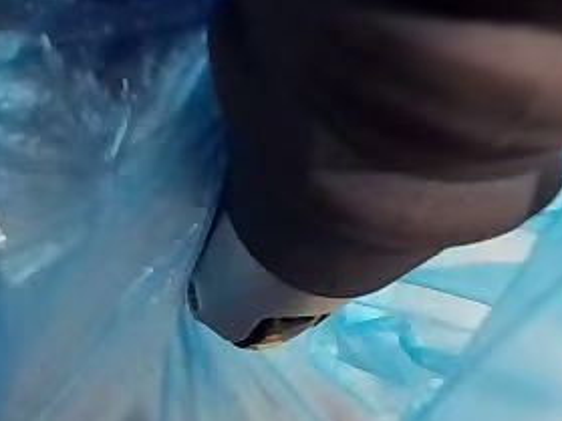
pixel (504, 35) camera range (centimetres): 7
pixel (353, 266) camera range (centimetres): 9
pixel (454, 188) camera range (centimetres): 8
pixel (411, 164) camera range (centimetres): 8
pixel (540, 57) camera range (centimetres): 7
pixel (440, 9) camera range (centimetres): 7
